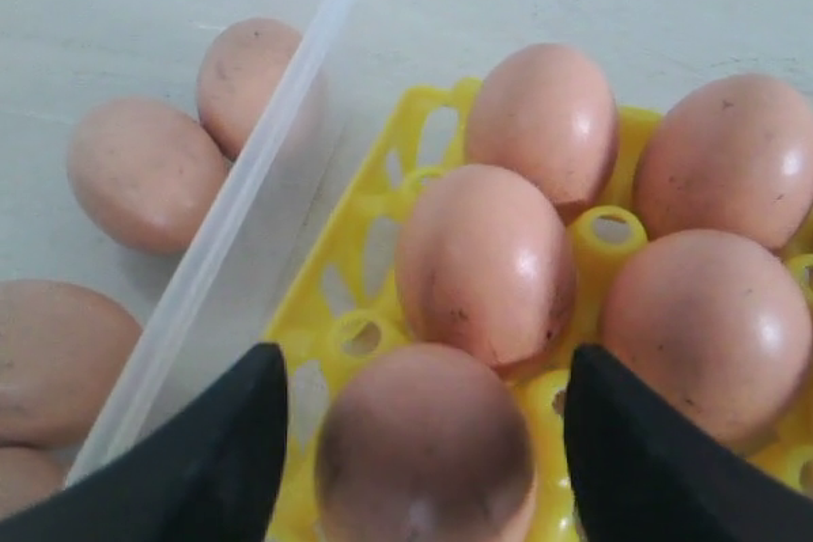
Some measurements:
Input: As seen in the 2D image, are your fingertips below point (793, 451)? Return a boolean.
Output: False
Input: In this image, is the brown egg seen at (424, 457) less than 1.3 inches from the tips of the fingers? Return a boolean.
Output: True
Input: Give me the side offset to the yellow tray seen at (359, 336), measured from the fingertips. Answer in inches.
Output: Left 0.6 inches
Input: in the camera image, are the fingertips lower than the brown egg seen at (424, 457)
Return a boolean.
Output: False
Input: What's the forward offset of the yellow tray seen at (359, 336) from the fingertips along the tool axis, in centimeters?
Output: 2.8 centimeters
